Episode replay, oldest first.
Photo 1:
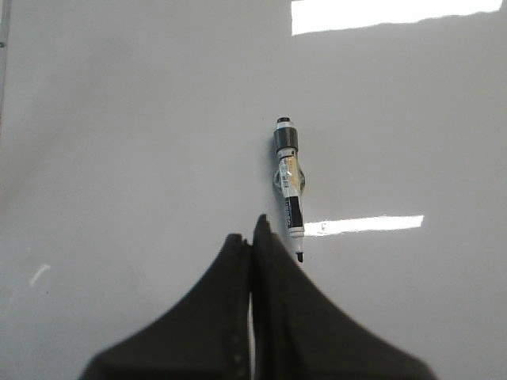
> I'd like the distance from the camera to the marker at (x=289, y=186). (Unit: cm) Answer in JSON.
{"value_cm": 35.1}
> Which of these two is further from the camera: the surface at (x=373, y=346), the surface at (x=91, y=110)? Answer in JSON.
{"value": "surface at (x=91, y=110)"}
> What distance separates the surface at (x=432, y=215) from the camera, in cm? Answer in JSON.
{"value_cm": 36.7}
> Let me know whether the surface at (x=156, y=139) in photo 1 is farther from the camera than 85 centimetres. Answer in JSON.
{"value": false}
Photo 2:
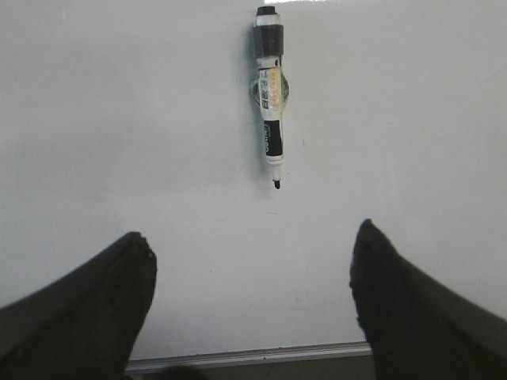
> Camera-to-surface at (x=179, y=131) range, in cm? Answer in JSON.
{"value_cm": 31.1}
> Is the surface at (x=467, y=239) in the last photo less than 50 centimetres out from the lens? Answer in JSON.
{"value": true}
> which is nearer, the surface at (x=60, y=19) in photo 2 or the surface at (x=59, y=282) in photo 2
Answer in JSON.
{"value": "surface at (x=59, y=282) in photo 2"}
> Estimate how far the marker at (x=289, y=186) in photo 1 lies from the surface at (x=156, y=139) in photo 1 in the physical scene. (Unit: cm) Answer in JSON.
{"value_cm": 14.1}
